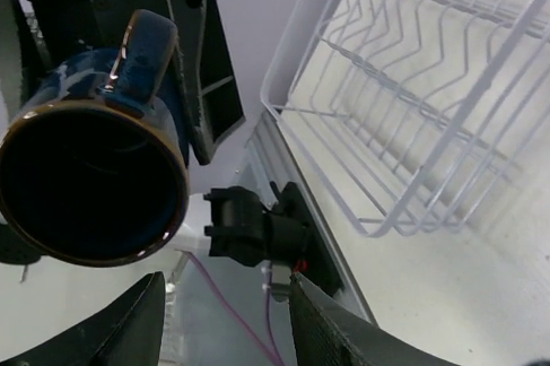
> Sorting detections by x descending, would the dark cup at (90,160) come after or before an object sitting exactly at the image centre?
after
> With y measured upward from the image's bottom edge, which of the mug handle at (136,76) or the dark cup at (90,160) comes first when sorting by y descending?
the mug handle
